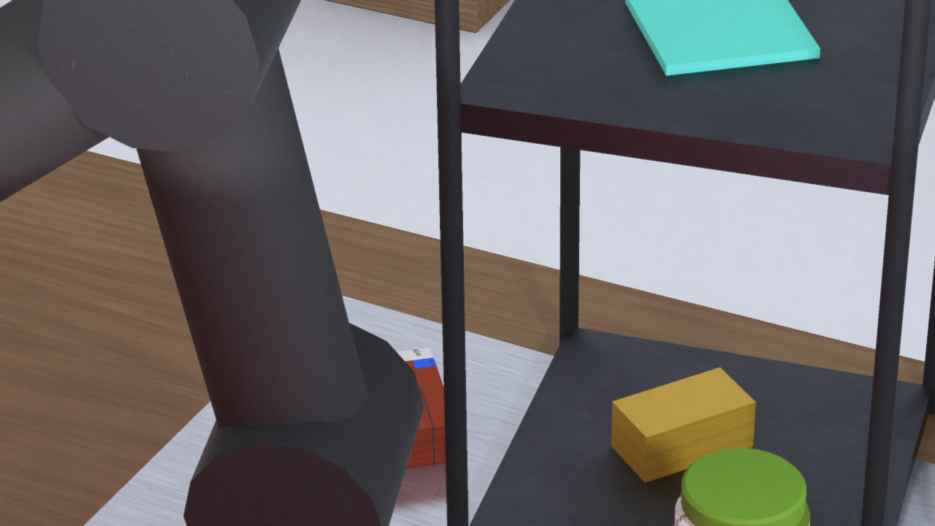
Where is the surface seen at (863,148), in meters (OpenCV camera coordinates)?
(0.202, -0.058, 1.347)

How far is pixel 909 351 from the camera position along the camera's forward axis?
2890 millimetres

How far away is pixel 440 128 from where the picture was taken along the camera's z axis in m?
1.399

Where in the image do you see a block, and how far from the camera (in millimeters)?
[681,423], 1600 millimeters

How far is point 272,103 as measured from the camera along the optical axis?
4.121 feet

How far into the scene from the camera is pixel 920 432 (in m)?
1.652

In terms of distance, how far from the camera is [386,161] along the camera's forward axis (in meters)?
3.247

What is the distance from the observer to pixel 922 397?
167.8cm

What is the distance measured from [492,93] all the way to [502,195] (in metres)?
1.775

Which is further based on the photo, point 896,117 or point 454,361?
point 454,361

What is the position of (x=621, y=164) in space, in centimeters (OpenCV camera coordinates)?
(18.8, -12.0, 323.2)

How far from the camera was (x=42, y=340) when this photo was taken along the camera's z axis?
177.7 centimetres

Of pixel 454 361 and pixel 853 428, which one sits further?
pixel 853 428

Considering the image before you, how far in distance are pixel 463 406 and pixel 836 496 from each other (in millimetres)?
252

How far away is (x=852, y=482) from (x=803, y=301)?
1.381 m

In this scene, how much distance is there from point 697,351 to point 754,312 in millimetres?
1247

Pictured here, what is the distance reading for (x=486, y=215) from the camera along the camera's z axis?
3139mm

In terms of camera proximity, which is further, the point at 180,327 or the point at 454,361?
the point at 180,327
